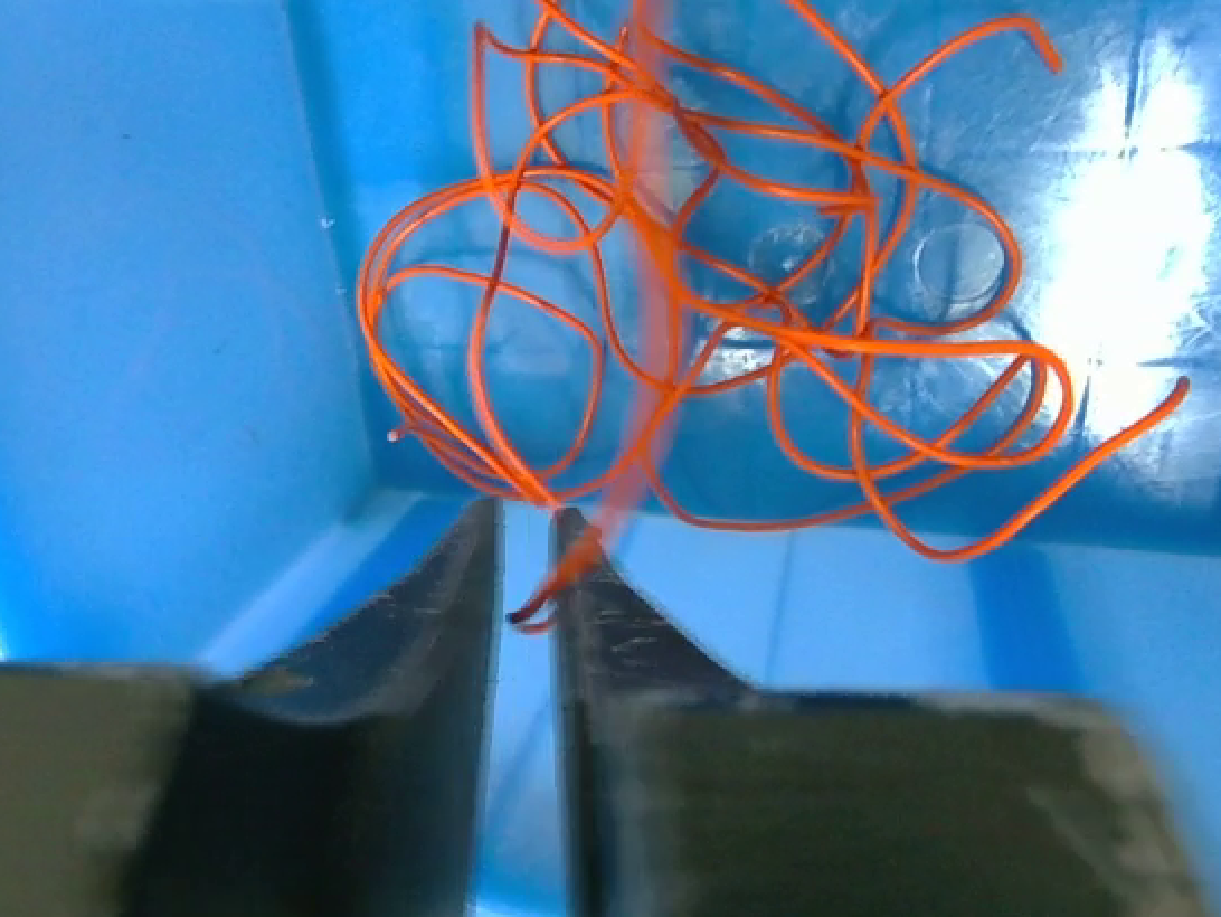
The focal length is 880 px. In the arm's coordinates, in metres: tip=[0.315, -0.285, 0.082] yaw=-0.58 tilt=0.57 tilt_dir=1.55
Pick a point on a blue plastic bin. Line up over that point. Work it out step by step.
Blue plastic bin: pixel (150, 99)
Going straight down, the gripper lands at: (629, 391)
Gap right in the picture: about -0.078 m
Gap up in the picture: about 0.066 m
Picture right, in the arm's axes = (cos(yaw), sin(yaw)) = (cos(-0.58), sin(-0.58)) = (0.836, -0.548)
Picture up, in the arm's axes = (-sin(yaw), cos(yaw)) = (0.548, 0.836)
Move = gap right * picture right + gap up * picture up = -0.078 * (0.836, -0.548) + 0.066 * (0.548, 0.836) = (-0.029, 0.098) m
Target = tip + move = (0.315, -0.285) + (-0.029, 0.098) = (0.286, -0.187) m
Distance to move = sqrt((-0.029)^2 + 0.098^2) = 0.102 m
Lined up before the move (within 0.02 m)? 0.102 >= 0.02, so no
